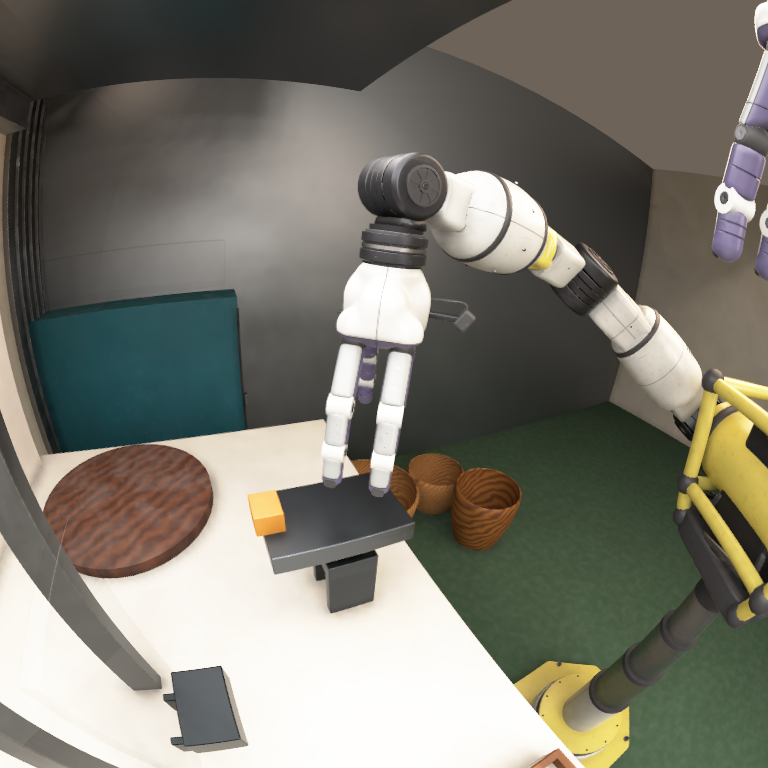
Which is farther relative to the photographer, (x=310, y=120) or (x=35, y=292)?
(x=310, y=120)

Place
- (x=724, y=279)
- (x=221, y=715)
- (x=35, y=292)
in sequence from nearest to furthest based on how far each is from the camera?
(x=221, y=715) < (x=35, y=292) < (x=724, y=279)

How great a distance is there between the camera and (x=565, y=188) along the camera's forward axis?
2.332m

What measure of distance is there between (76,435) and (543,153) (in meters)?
3.333

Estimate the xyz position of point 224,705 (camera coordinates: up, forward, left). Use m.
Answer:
(-0.319, 0.246, 0.158)

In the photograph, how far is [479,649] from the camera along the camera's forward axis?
1.575 feet

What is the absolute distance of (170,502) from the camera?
26.76 inches

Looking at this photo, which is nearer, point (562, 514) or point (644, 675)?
point (644, 675)

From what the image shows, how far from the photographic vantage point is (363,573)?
52.1cm

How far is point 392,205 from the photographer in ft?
1.264

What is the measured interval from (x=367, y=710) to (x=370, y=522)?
0.947 ft

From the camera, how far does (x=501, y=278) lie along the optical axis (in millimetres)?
2394

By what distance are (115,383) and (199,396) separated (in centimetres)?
41.8

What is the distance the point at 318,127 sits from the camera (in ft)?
5.015

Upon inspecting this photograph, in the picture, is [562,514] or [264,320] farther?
[562,514]

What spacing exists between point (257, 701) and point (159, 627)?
8.30 inches

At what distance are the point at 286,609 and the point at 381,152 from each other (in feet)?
6.584

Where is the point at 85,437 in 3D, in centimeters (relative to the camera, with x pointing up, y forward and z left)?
(-26.0, 138.8, 145.3)

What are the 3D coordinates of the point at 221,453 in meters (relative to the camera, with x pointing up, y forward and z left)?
(-0.187, 0.924, 0.437)

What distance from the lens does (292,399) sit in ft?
6.825

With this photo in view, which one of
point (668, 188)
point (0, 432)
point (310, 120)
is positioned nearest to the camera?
point (0, 432)

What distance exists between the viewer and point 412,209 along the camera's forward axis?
386mm

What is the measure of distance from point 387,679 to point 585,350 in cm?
343.4
